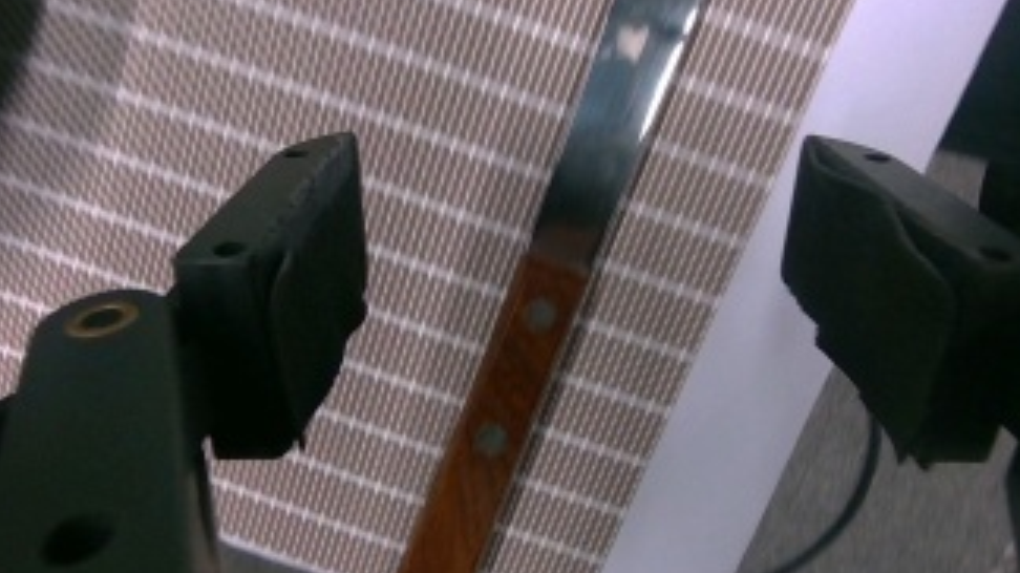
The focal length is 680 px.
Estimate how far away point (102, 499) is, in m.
0.05
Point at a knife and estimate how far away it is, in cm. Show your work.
Location: (577, 193)
Edges: (545, 195), (613, 222)
Size in pixels = √((613 − 545)² + (222 − 195)²) = 73 px
Actual size ≈ 1.4 cm
Distance from the camera = focal length × actual size / size in pixels = 680 × 1.4 / 73 = 13.0 cm
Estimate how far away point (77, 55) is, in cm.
13.0
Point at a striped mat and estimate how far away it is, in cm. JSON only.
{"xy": [335, 20], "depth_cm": 12.7}
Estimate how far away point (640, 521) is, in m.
0.14
